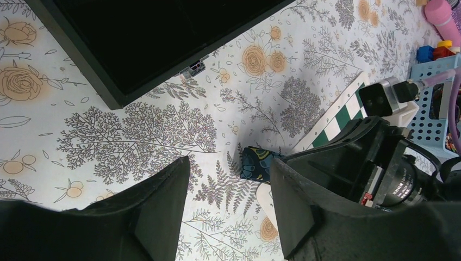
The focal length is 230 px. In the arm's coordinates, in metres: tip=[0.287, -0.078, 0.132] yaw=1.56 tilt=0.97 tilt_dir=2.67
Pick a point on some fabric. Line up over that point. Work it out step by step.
Fabric: at (82, 149)
Spot straight below the gripper: (167, 145)
Offset right in the image ≈ -0.078 m
Offset up in the image ≈ 0.000 m
Image right, in the arm's axes = (cos(yaw), sin(yaw)) = (cos(1.56), sin(1.56)) = (0.011, 1.000)
Image up, in the arm's axes = (-sin(yaw), cos(yaw)) = (-1.000, 0.011)
Move = offset right × image right + offset up × image up = -0.078 × (0.011, 1.000) + 0.000 × (-1.000, 0.011) = (-0.001, -0.078) m
Target = tip + move = (0.287, -0.078) + (-0.001, -0.078) = (0.286, -0.156) m
Distance to move = √((-0.001)² + (-0.078)²) = 0.078 m
Lined up before moving (within 0.02 m)? 0.078 ≥ 0.02, so no
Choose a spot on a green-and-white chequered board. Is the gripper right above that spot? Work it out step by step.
Green-and-white chequered board: at (346, 110)
Spot straight below the gripper: (167, 145)
Offset right in the image ≈ 0.327 m
Offset up in the image ≈ 0.049 m
Image right, in the arm's axes = (cos(yaw), sin(yaw)) = (cos(1.56), sin(1.56)) = (0.011, 1.000)
Image up, in the arm's axes = (-sin(yaw), cos(yaw)) = (-1.000, 0.011)
Move = offset right × image right + offset up × image up = 0.327 × (0.011, 1.000) + 0.049 × (-1.000, 0.011) = (-0.045, 0.328) m
Target = tip + move = (0.287, -0.078) + (-0.045, 0.328) = (0.242, 0.250) m
Distance to move = √((-0.045)² + 0.328²) = 0.331 m
Lined up (within 0.02 m)? 0.331 ≥ 0.02, so no
